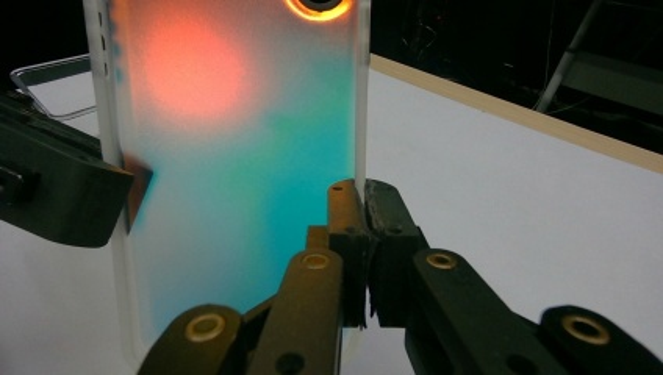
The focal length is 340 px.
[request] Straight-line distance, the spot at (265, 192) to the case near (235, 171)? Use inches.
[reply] 0.6
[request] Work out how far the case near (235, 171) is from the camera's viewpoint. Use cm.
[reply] 14.3
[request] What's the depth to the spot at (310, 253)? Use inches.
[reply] 2.9
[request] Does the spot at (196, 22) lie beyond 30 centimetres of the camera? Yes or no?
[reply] No
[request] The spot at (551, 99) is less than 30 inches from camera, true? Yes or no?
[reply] No
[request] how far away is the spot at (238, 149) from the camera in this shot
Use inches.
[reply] 5.5
